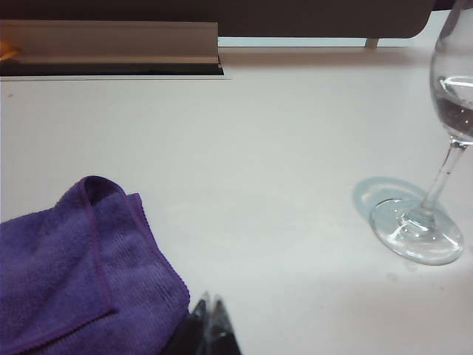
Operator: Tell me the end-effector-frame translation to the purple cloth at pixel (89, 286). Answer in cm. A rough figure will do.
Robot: Move 9 centimeters left, 9 centimeters down and 9 centimeters forward.
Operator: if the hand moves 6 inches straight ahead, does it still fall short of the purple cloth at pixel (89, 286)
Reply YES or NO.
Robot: NO
